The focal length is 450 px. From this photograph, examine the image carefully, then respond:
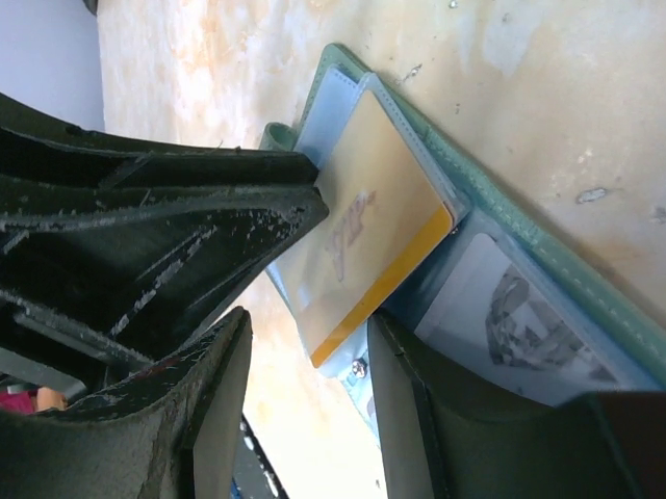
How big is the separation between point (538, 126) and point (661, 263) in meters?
0.037

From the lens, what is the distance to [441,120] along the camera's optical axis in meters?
0.122

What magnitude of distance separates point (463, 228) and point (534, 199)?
0.018 m

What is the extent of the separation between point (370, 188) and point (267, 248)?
3.8cm

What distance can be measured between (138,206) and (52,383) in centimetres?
6.6

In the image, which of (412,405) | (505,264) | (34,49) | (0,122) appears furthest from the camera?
(34,49)

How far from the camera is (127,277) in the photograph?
0.444 feet

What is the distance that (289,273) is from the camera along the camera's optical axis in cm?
17.7

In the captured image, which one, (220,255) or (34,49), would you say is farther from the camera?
(34,49)

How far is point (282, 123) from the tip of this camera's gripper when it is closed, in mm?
89

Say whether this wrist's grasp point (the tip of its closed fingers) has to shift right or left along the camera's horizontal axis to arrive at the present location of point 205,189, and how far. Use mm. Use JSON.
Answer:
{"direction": "left", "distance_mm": 30}

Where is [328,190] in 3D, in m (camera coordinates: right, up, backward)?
(-0.002, 0.020, -0.155)

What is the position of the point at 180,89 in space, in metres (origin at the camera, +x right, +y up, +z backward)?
(-0.102, 0.107, -0.297)

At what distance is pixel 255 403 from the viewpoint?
272 millimetres

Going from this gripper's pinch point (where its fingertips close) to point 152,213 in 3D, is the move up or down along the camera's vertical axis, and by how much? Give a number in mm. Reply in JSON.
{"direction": "up", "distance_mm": 31}

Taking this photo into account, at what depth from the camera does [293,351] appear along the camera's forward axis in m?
0.218

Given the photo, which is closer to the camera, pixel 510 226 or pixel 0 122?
pixel 510 226

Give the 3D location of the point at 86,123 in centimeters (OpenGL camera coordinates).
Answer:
(-32.7, 16.8, -58.8)

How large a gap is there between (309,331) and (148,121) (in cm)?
30.0

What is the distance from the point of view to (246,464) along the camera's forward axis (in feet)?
0.975

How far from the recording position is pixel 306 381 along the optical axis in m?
0.211

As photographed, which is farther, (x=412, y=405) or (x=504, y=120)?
(x=504, y=120)

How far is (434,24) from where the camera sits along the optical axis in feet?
0.391

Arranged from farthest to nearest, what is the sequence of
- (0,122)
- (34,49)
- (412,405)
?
(34,49)
(0,122)
(412,405)

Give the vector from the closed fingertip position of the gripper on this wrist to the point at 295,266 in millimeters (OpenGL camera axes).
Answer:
(-7, 15, -25)

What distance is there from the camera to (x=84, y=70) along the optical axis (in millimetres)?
556

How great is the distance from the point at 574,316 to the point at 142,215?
0.355 feet
